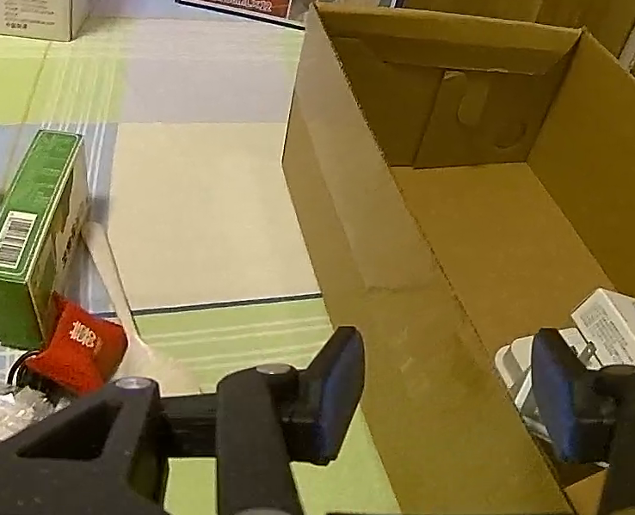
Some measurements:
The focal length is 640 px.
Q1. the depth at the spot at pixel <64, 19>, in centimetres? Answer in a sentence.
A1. The estimated depth of the spot at pixel <64, 19> from the camera is 51.2 centimetres.

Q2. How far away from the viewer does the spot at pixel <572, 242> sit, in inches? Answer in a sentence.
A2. The depth of the spot at pixel <572, 242> is 17.9 inches.

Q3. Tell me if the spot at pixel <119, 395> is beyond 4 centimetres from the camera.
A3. yes

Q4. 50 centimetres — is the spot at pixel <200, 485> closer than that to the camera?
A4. yes

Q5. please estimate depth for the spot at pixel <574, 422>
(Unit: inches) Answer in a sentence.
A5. Relative to the camera, the spot at pixel <574, 422> sits at a depth of 3.7 inches.

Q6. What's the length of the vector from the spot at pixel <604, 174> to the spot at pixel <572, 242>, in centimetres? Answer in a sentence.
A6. The estimated distance from the spot at pixel <572, 242> to the spot at pixel <604, 174> is 5.9 centimetres.

